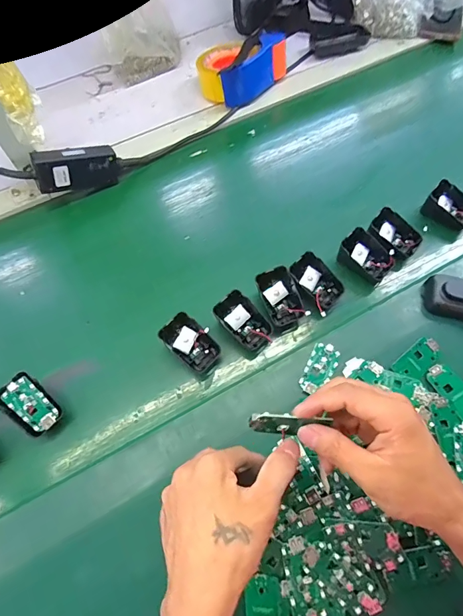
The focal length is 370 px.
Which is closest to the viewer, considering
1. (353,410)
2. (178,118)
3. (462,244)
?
(353,410)

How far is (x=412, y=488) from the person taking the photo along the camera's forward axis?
0.253 m

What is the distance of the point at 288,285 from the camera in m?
0.467

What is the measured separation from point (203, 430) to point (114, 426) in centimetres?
10.4

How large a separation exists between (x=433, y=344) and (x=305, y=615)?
0.303 metres

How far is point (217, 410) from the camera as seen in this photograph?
41.2cm

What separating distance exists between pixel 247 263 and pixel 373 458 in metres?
0.348

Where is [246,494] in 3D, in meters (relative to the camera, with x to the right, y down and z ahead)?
(0.011, 0.135, 0.269)

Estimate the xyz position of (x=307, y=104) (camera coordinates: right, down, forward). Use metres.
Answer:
(0.141, -0.378, 0.689)

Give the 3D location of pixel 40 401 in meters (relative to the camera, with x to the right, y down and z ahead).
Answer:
(-0.211, 0.104, 0.413)

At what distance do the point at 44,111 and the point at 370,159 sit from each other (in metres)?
0.571

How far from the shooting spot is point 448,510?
25.2 cm

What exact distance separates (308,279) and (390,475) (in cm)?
26.5

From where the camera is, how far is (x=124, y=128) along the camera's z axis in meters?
0.652

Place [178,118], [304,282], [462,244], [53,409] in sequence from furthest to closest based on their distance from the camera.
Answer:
[178,118], [462,244], [304,282], [53,409]

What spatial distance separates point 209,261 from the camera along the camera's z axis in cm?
56.4

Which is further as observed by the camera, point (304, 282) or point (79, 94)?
point (79, 94)

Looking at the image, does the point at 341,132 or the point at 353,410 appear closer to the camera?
the point at 353,410

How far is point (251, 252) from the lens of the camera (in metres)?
0.557

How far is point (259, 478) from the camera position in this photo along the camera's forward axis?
0.276 metres

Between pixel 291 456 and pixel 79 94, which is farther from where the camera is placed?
pixel 79 94

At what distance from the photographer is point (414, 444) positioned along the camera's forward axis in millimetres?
256

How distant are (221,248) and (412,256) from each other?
26.5cm
